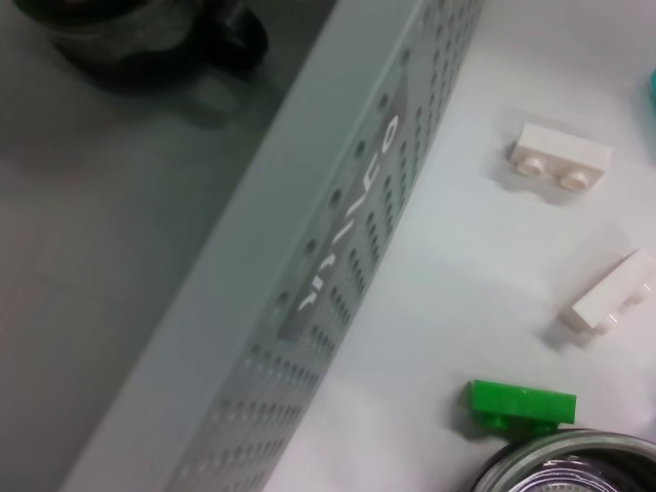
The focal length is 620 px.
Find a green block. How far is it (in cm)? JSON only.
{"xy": [522, 403], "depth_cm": 20.1}
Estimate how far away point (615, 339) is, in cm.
21.8
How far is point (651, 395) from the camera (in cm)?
21.2
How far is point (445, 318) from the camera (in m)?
0.23
